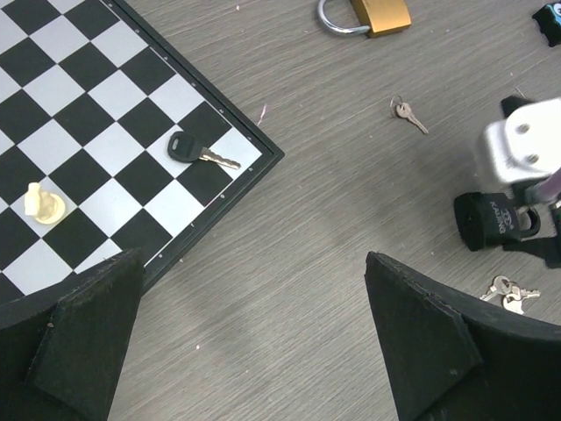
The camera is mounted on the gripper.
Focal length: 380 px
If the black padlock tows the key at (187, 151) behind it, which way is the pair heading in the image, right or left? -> right
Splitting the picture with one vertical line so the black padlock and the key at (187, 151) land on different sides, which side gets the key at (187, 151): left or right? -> left
